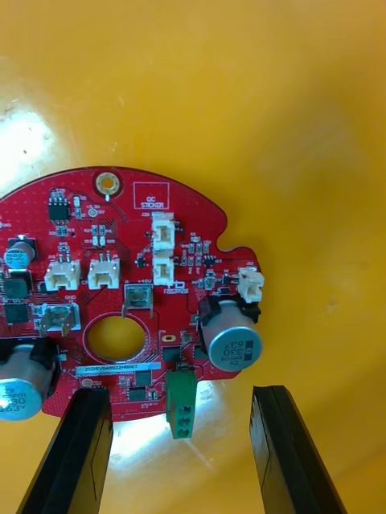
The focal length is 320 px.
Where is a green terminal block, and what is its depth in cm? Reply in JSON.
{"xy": [182, 401], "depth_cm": 10.2}
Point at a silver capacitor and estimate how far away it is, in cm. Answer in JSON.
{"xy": [233, 340], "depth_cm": 8.7}
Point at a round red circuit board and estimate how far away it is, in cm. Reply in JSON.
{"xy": [137, 241], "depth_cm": 9.0}
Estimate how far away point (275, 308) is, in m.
0.12
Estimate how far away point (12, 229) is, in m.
0.08
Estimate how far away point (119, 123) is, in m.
0.09
